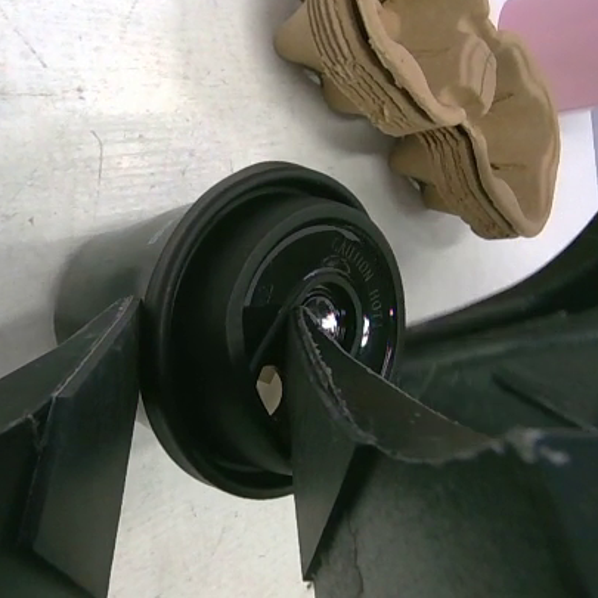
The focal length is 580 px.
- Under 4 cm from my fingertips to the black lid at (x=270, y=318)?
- Yes.
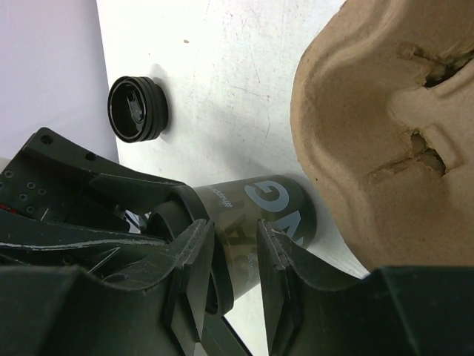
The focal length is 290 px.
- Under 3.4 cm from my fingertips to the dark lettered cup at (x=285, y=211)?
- No.
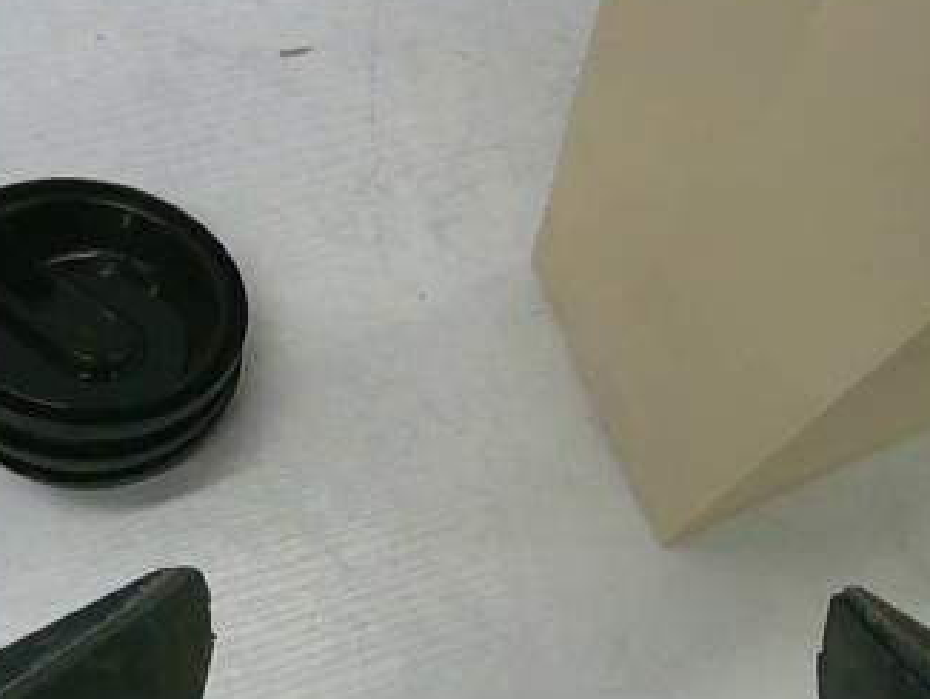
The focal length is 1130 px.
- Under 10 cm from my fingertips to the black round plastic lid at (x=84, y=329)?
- No.
